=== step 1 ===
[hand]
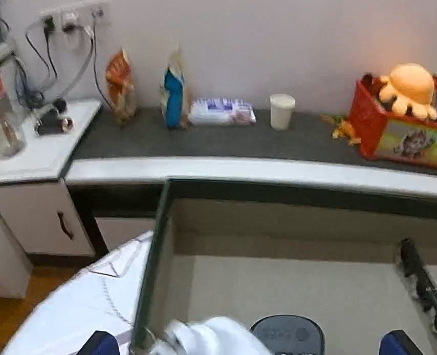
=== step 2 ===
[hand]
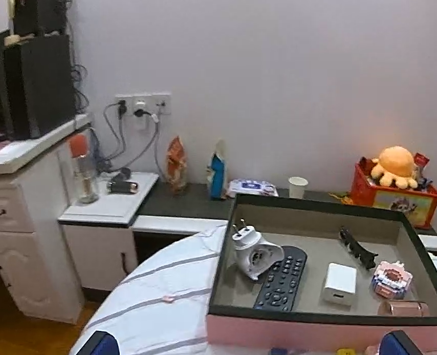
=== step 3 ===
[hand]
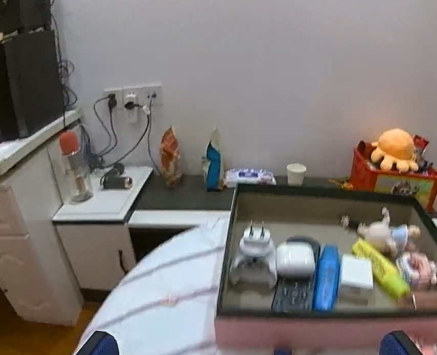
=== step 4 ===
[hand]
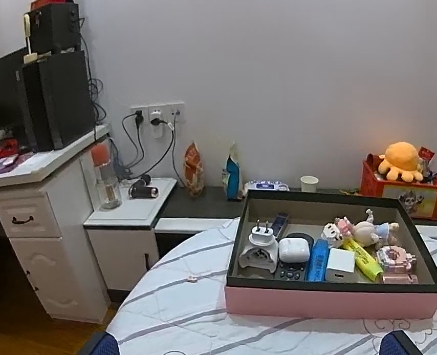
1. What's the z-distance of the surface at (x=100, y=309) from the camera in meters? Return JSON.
{"answer_m": 1.233}
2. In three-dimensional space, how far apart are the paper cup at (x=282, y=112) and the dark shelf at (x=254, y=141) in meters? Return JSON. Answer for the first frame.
{"answer_m": 0.126}
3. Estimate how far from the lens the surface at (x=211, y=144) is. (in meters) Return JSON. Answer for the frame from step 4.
{"answer_m": 1.375}
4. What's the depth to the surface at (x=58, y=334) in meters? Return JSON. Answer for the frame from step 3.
{"answer_m": 1.058}
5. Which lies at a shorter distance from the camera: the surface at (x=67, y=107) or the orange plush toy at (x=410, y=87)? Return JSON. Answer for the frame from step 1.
{"answer": "orange plush toy at (x=410, y=87)"}
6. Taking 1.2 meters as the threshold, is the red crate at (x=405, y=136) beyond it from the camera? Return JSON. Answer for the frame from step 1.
{"answer": false}
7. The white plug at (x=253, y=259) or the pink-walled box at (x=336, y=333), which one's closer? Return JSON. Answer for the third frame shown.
{"answer": "pink-walled box"}
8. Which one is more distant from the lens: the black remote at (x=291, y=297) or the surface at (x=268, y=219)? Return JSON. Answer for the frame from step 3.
{"answer": "surface at (x=268, y=219)"}
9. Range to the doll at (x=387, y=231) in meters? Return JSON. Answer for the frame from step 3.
{"answer_m": 0.363}
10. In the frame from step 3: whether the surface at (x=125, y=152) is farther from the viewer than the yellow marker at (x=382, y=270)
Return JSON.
{"answer": true}
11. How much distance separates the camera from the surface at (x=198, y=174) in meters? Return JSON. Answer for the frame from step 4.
{"answer_m": 1.324}
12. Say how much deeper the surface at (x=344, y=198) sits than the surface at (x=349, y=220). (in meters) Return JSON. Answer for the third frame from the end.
{"answer_m": 0.774}
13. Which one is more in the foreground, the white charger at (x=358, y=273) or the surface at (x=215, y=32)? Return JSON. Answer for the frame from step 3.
{"answer": "white charger at (x=358, y=273)"}
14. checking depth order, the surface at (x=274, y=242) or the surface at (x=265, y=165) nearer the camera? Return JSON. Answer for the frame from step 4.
{"answer": "surface at (x=274, y=242)"}
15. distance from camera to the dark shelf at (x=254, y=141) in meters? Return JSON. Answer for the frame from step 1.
{"answer_m": 0.879}
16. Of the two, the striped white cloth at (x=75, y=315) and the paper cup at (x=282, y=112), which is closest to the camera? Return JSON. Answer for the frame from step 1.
{"answer": "striped white cloth"}
